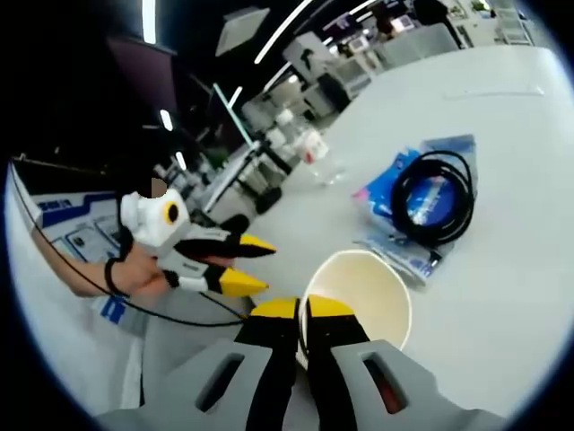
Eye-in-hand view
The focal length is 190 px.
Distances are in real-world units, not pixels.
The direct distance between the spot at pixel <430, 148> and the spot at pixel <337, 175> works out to 198 millimeters.
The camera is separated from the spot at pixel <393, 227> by 181 millimeters.
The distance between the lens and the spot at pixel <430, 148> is 221 millimeters.
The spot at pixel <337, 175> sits 380 millimeters from the camera.
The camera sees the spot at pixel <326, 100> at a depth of 3328 millimeters.
